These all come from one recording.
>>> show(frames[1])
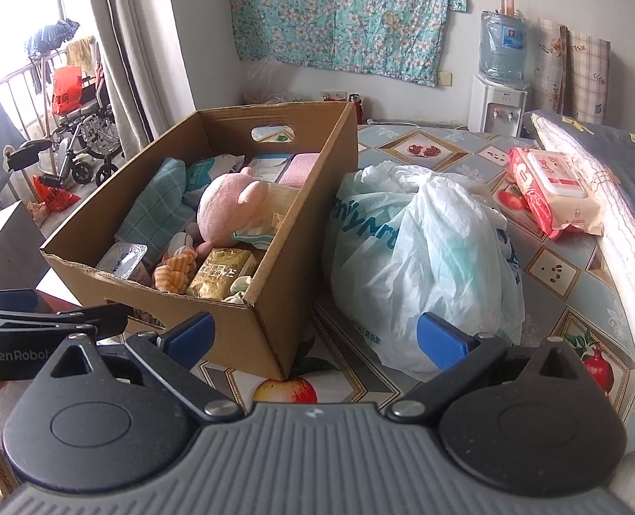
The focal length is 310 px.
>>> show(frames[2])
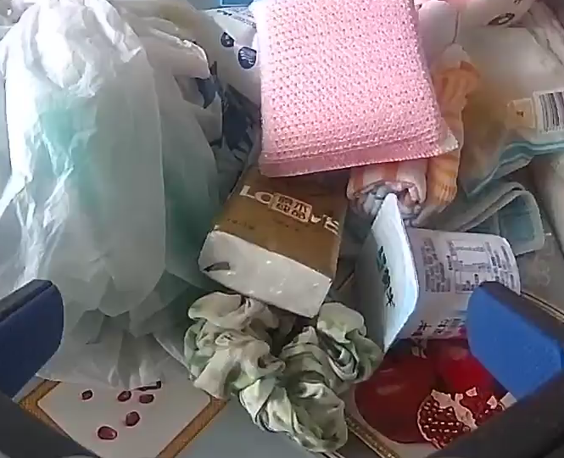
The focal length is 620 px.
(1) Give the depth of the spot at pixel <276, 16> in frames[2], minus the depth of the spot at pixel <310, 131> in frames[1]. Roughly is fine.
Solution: -16 cm.
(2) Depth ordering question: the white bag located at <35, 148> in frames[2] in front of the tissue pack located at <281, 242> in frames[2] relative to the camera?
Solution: Yes.
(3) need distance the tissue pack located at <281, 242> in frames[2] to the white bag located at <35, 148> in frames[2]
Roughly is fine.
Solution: 11 cm.
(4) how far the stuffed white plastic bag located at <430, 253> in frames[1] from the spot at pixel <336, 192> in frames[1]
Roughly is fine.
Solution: 15 cm.
